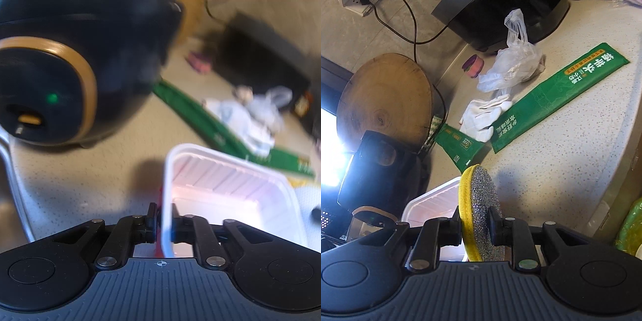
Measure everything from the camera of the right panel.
Prompt: From the camera's point of view, which is nearer: the crumpled white tissue at <484, 116> or the spot at pixel <443, 179>?
Response: crumpled white tissue at <484, 116>

Prompt: Depth-wise, which is further back, the round wooden board at <383, 98> or the black appliance at <476, 20>?
Response: round wooden board

Prompt: how far between the spot at pixel <584, 30> and the black appliance at <476, 20>
Measure in cm.
Response: 24.7

Prompt: Given the spot at pixel <584, 30> and the spot at pixel <339, 104>, return the one farther from the camera.
Response: spot at pixel <339, 104>

Prompt: Find the distance between the spot at pixel <372, 94> and the camera. Measure in cm.
Response: 44.6

